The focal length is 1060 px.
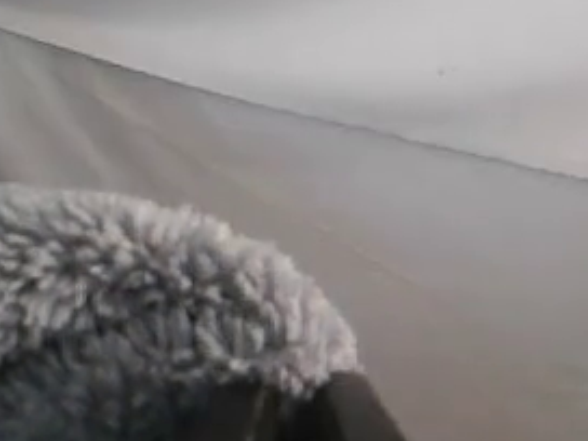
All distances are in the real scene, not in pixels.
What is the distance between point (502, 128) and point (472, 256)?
5.64 inches

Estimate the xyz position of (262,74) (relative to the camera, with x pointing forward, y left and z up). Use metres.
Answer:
(1.021, 0.030, 0.140)

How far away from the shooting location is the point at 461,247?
1040 mm

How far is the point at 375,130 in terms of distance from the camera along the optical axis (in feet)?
3.318

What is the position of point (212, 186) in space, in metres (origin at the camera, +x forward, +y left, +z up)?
(1.128, 0.086, 0.036)

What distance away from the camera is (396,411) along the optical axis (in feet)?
3.807

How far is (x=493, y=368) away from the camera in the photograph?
43.11 inches

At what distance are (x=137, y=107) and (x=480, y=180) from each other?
0.372 metres

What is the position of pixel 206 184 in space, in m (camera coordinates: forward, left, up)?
(1.130, 0.093, 0.038)

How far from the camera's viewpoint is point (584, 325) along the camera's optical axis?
40.81 inches

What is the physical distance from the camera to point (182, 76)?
106.4 centimetres

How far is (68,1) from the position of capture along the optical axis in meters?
1.072

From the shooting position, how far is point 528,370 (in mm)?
1083

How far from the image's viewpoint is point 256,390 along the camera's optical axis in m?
0.109
